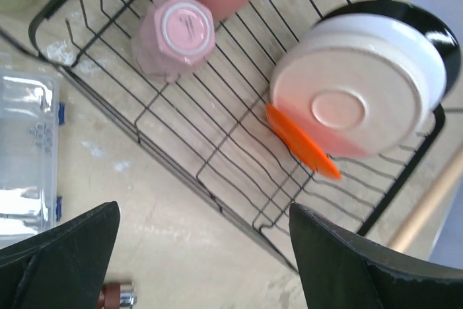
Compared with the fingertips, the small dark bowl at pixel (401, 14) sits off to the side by twenty-one centimetres to the right.
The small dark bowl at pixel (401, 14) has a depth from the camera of thirty-one centimetres.
